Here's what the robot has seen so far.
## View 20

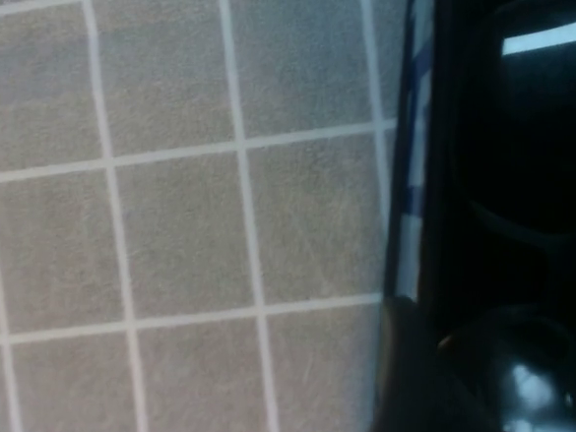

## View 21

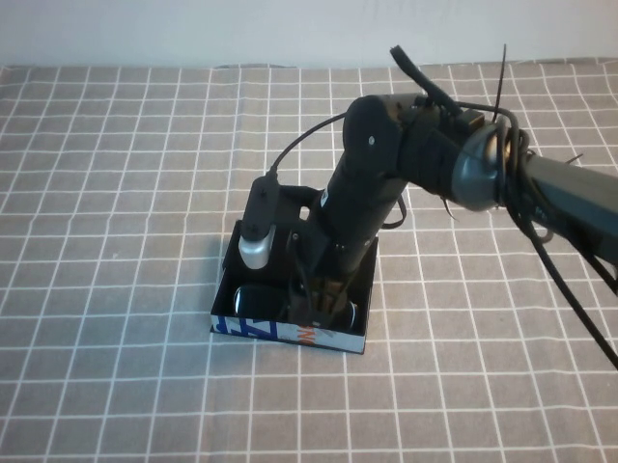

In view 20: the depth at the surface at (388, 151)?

16.5 centimeters

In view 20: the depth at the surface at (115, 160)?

17.4 centimeters

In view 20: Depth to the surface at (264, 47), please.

16.7 centimeters

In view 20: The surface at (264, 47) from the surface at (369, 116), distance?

3.5 centimeters

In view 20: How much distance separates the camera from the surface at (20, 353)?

17.9 centimeters

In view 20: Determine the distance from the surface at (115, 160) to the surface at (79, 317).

4.8 centimeters

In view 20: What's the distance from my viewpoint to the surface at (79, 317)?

17.7 centimeters

